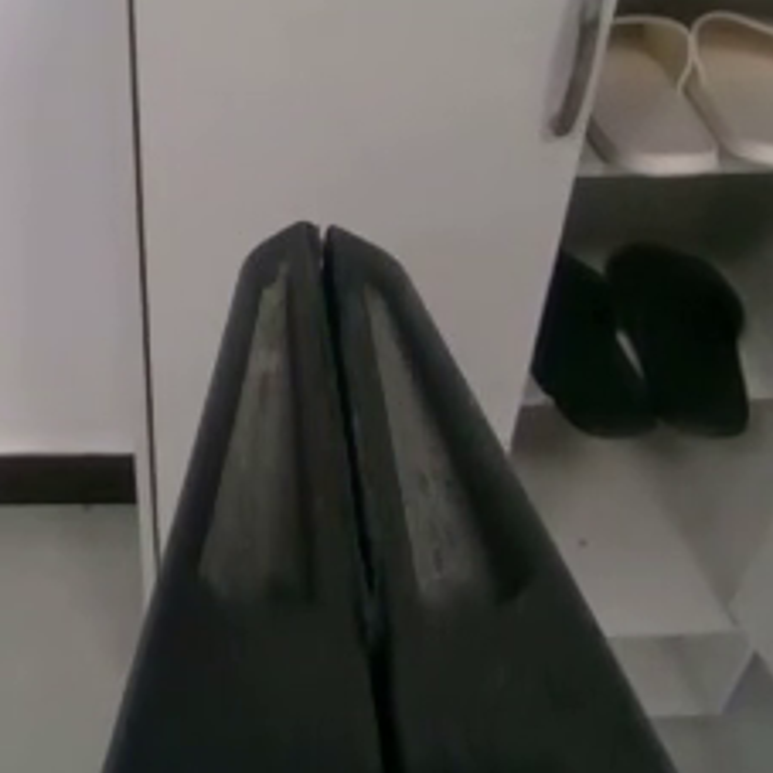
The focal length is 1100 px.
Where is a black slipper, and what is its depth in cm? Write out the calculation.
Location: (679, 308)
Edge pixels: (637, 357), (745, 316)
Apparent size = √((745 - 637)² + (357 - 316)²) = 116 px
Actual size ≈ 9.1 cm
Distance from the camera = focal length × actual size / apparent size = 1100 × 9.1 / 116 = 86.3 cm
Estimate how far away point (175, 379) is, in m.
0.66
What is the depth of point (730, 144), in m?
0.67
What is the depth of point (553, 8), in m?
0.53
